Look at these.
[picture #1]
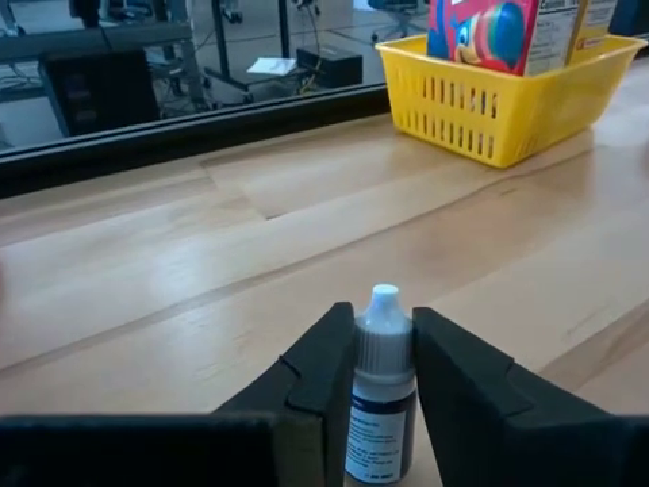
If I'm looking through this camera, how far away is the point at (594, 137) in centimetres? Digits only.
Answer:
31.1
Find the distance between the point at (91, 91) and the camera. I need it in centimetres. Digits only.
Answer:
224.2
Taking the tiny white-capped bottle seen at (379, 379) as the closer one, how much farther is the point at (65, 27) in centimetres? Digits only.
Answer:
211.9
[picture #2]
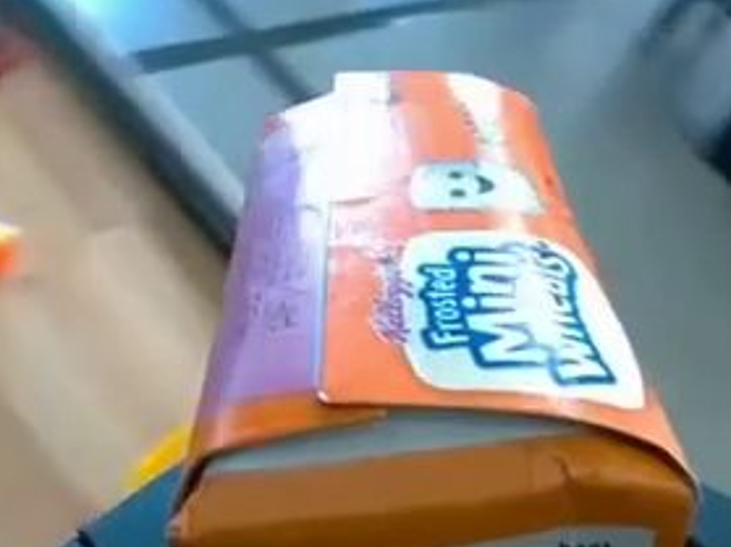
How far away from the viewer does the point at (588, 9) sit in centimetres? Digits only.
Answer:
292.4
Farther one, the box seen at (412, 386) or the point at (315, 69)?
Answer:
point at (315, 69)
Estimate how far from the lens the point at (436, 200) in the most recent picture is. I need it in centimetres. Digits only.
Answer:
9.2
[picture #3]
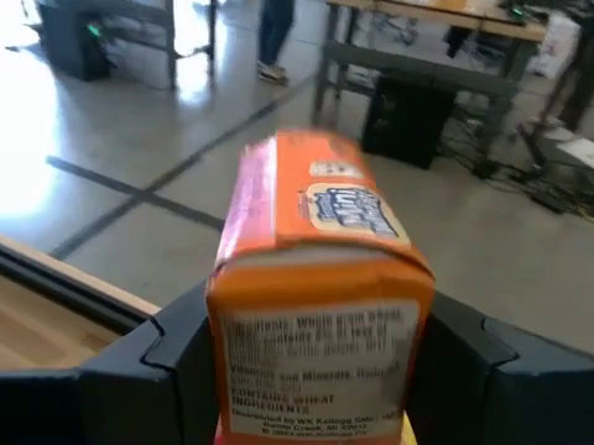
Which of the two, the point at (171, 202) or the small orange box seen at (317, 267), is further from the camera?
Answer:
point at (171, 202)
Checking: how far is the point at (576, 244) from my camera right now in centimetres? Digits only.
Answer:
212.7
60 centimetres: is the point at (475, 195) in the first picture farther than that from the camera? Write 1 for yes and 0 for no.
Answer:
0
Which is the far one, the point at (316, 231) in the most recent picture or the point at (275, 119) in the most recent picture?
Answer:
point at (275, 119) in the most recent picture
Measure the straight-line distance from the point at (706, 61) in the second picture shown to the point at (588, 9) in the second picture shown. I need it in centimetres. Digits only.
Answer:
47.5
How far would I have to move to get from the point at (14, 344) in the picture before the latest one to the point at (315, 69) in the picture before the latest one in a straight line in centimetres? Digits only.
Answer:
178.9
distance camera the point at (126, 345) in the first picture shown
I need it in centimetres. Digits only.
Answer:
17.3
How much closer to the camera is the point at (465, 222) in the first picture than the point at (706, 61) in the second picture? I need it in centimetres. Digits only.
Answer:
279.9
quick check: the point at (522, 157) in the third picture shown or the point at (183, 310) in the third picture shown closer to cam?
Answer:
point at (183, 310) in the third picture shown
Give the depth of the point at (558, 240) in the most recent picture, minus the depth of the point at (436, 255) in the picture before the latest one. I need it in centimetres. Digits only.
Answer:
205.2
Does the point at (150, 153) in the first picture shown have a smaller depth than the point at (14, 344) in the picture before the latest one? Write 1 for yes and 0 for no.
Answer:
1
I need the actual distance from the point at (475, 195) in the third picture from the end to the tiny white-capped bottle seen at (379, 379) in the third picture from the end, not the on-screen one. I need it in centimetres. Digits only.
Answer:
18.2
